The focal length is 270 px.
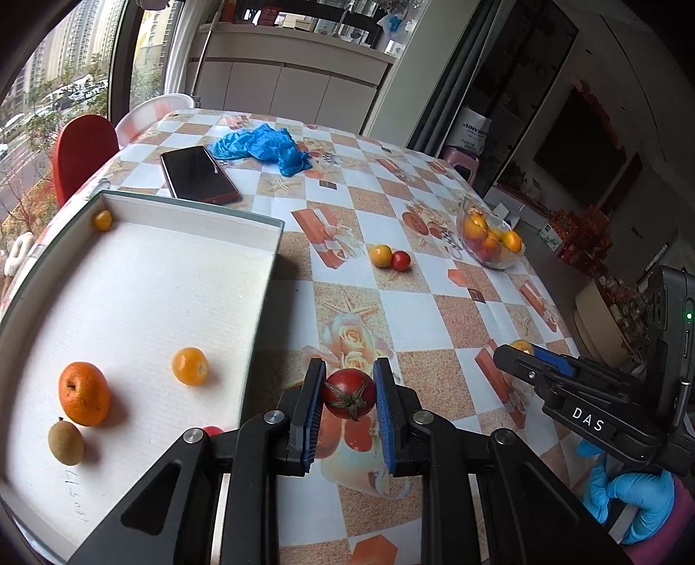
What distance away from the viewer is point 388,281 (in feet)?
0.86

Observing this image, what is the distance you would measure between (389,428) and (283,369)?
111 millimetres

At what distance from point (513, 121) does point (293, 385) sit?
2.50m

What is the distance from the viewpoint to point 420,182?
0.49 metres

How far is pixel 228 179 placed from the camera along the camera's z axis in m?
0.27

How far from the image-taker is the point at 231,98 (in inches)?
43.39

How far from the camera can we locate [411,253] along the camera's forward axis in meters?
0.31

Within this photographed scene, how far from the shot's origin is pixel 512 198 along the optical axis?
2.18 meters

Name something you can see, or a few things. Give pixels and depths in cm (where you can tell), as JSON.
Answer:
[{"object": "red tomato", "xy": [349, 392], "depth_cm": 10.6}, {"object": "white tray", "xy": [130, 304], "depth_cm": 15.0}, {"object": "smaller orange fruit", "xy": [190, 366], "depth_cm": 12.8}, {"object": "brownish-green fruit", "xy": [65, 441]}]

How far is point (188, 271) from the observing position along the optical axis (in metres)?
0.19

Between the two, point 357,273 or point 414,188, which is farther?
point 414,188

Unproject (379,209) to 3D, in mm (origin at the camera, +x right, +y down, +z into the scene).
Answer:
(40, -119, 351)

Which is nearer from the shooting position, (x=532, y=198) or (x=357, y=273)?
(x=357, y=273)

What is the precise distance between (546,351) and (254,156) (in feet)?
1.42

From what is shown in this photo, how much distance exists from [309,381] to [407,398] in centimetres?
3.8

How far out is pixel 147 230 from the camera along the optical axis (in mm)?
196

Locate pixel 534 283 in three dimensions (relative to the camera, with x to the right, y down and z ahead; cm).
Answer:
(31.8, -2.4, 38.5)

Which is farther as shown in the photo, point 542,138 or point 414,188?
point 542,138
